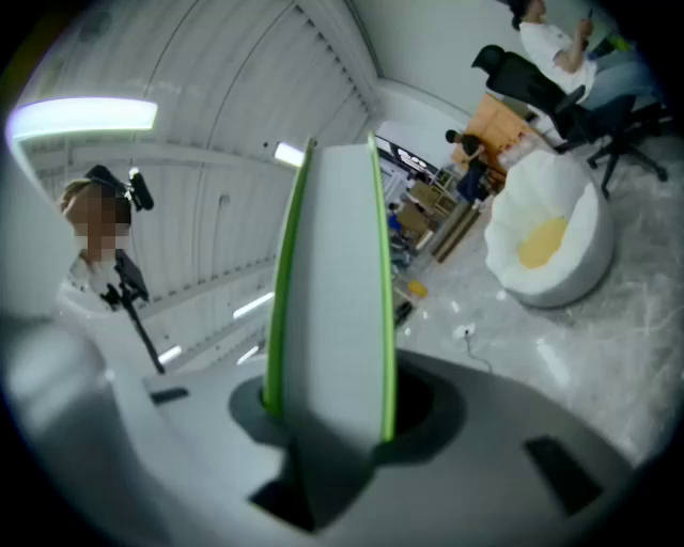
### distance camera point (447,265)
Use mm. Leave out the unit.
2234

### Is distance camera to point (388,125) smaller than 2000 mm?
no

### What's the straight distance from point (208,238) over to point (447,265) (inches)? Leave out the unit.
133.1

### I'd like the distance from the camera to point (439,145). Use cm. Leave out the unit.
218.4

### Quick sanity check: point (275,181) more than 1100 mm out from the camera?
yes

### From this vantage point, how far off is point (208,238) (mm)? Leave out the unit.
1676

